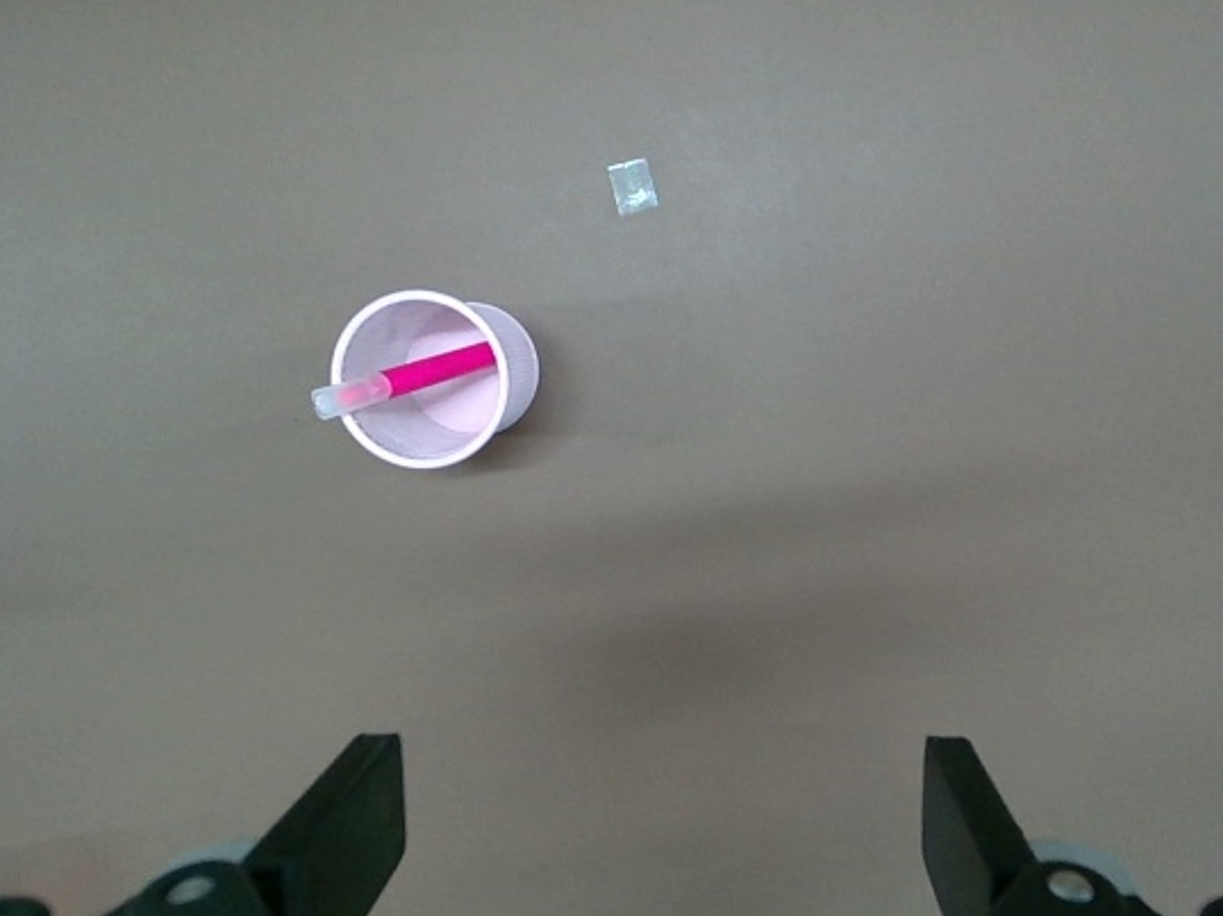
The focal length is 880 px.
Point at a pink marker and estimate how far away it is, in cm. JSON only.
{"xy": [335, 401], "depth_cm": 43.4}
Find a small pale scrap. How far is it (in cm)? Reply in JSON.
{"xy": [633, 185], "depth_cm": 52.3}
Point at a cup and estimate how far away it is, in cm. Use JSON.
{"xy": [426, 430], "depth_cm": 51.1}
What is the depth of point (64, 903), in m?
0.581
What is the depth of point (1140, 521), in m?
0.550
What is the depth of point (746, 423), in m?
0.542
